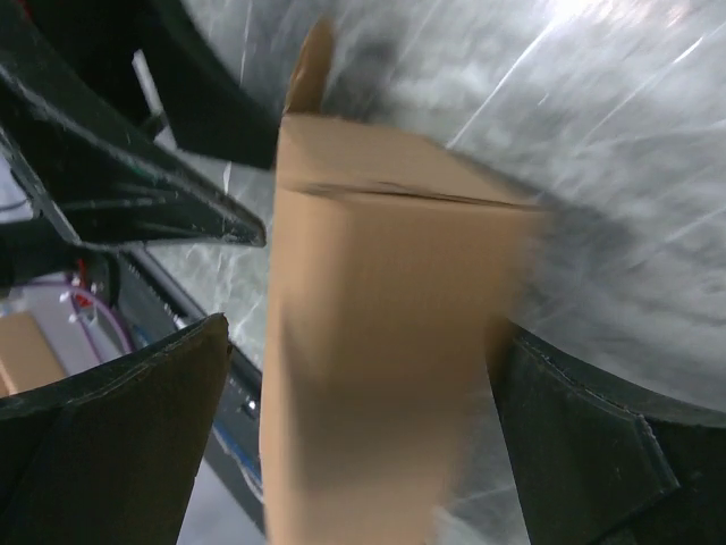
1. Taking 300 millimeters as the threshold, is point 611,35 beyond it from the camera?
no
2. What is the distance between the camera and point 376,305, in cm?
11.0 centimeters
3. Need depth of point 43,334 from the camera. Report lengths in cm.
68.8 centimeters
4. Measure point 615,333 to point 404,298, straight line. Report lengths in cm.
8.7 centimeters
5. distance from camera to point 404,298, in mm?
110 millimeters
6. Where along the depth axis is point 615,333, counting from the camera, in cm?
15.1 centimeters
